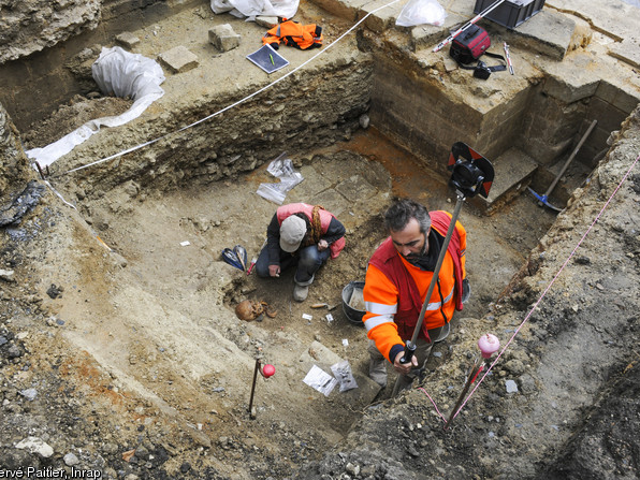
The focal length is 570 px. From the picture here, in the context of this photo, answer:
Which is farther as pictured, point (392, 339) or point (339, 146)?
point (339, 146)

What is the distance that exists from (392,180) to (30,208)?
14.2 feet

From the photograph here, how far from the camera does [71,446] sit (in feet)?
10.3

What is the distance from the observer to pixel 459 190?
3.10 meters

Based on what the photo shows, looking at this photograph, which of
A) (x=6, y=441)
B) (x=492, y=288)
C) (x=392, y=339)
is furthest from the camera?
(x=492, y=288)

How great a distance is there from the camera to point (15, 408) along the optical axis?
3250 mm

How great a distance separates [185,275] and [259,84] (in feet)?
7.68

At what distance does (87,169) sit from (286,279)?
2.26 meters

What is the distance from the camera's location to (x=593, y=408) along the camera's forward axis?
3.19m

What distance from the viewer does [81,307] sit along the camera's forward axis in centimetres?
407

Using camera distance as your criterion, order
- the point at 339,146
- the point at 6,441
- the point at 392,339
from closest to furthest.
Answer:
the point at 6,441 < the point at 392,339 < the point at 339,146

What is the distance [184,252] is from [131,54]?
8.17ft

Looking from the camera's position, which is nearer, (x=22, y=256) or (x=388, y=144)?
(x=22, y=256)

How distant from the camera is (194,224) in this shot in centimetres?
616

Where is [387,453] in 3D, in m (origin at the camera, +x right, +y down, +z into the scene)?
(0.38, 1.20, 3.18)

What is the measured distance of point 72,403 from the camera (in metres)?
3.38

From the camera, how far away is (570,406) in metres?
3.31

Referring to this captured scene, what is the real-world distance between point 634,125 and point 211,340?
14.7 ft

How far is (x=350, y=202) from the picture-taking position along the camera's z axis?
698cm

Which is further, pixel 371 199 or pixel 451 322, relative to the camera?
pixel 371 199

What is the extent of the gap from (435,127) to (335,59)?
1.46 meters

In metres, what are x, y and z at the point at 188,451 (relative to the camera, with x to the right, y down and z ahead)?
(-0.79, 1.27, 3.40)

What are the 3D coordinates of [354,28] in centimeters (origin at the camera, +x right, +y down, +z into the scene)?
(43, -263, 703)
